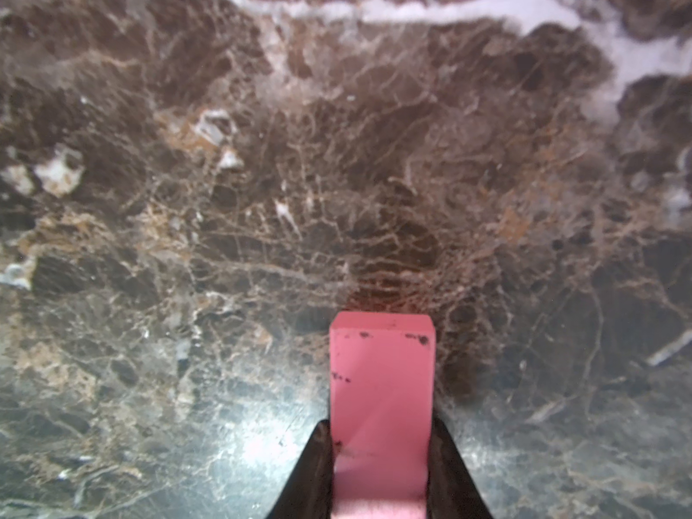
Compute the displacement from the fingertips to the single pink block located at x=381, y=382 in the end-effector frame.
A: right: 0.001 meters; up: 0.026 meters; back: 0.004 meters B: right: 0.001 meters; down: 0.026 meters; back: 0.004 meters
A
